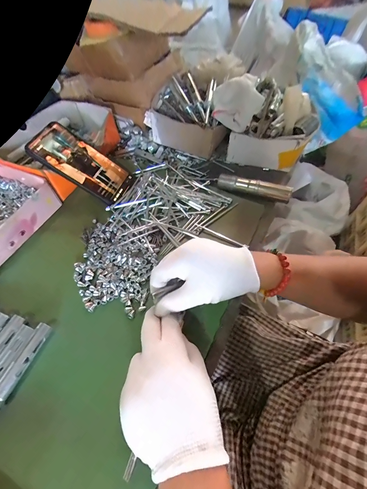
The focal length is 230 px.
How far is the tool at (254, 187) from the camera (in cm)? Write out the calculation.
Edges: (217, 180), (291, 195)
Physical size parallel to the image plane ≈ 12.9 cm
Size in pixels = √((291 - 217)² + (195 - 180)²) = 76 px
Distance from the camera = focal length · physical size / size in pixels = 230 · 12.9 / 76 = 39.0 cm
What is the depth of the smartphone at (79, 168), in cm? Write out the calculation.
Edges: (36, 134), (122, 195)
Physical size parallel to the image plane ≈ 17.3 cm
Size in pixels = √((122 - 36)² + (195 - 134)²) = 105 px
Distance from the camera = focal length · physical size / size in pixels = 230 · 17.3 / 105 = 37.9 cm
